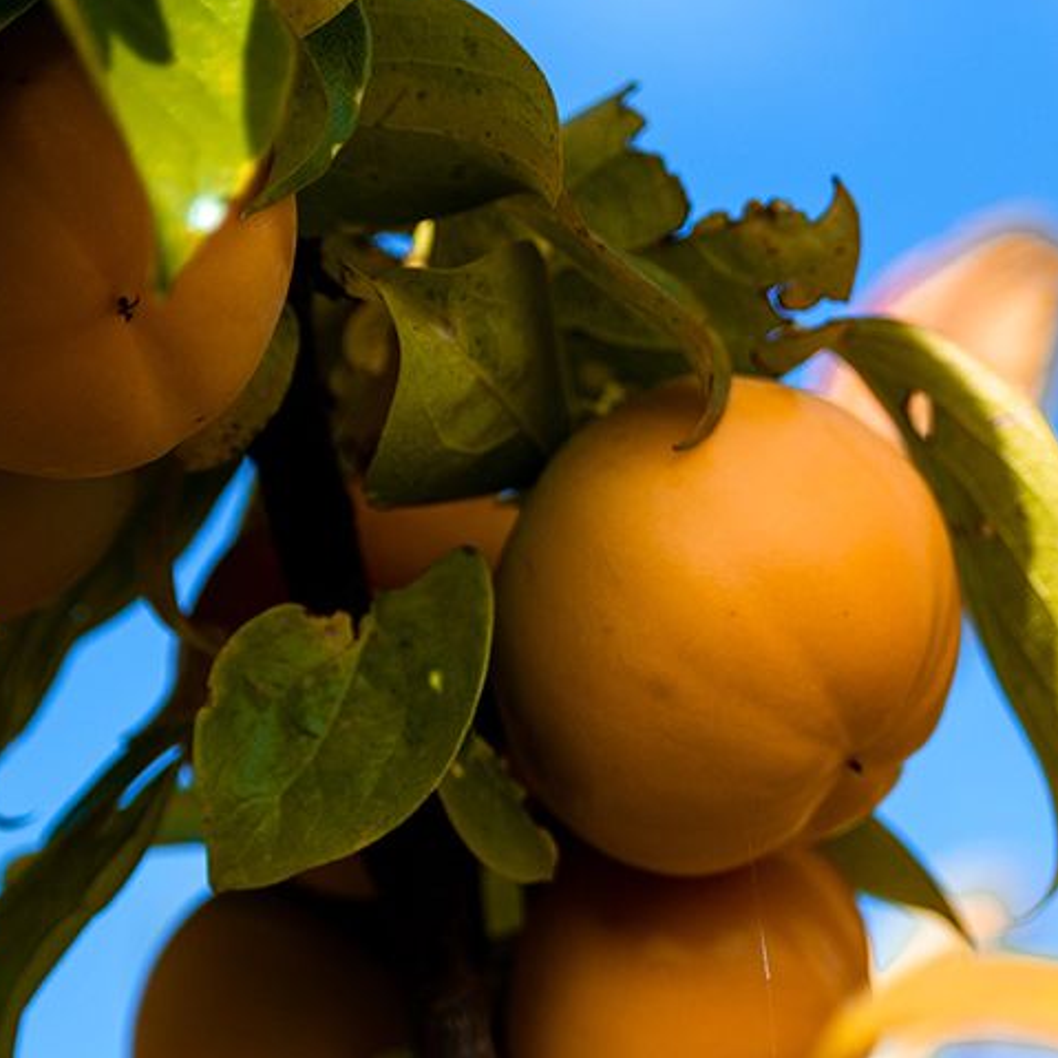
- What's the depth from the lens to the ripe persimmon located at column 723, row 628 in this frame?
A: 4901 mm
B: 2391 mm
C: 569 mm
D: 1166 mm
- C
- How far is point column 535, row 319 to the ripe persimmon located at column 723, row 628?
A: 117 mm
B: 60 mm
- B
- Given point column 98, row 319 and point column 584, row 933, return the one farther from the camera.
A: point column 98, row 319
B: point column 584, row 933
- B
